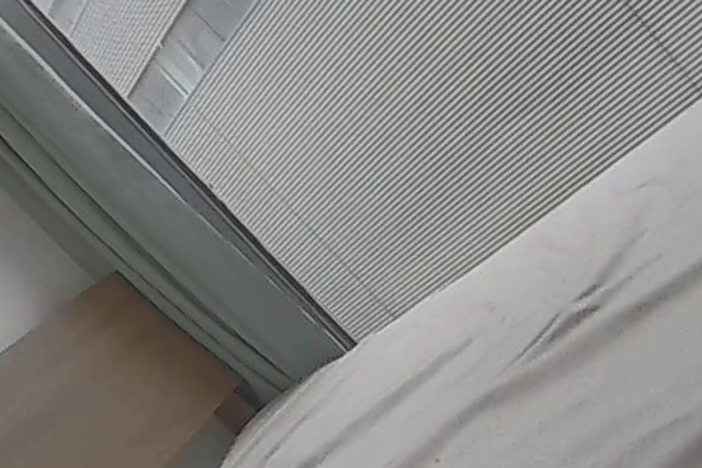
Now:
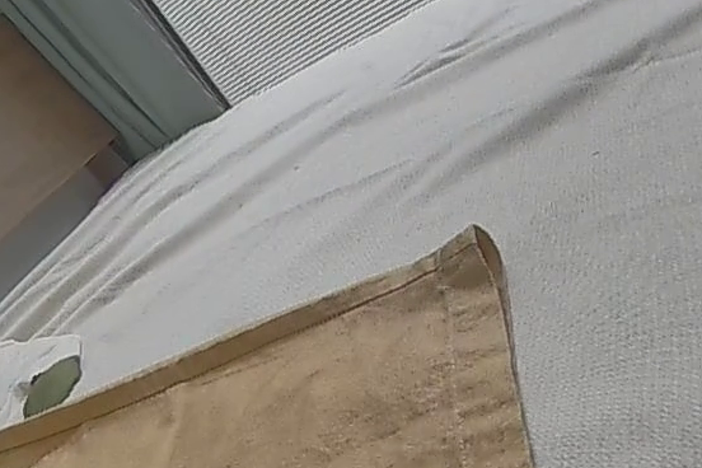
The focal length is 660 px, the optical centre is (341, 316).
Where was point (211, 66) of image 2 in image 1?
[327, 302]
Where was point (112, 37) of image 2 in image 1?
[225, 287]
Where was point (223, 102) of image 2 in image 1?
[344, 339]
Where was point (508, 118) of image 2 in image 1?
[683, 425]
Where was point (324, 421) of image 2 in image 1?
out of view
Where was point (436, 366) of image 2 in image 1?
out of view
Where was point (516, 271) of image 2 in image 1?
out of view
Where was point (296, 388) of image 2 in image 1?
out of view
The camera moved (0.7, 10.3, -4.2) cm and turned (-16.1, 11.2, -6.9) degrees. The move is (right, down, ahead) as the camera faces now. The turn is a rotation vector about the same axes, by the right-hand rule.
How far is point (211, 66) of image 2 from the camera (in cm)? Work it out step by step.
In image 1: (327, 302)
Lens distortion: too large to triangulate
Estimated depth ≈ 134.0 cm
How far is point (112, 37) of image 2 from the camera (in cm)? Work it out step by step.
In image 1: (225, 287)
Lens distortion: too large to triangulate
Estimated depth ≈ 124.1 cm
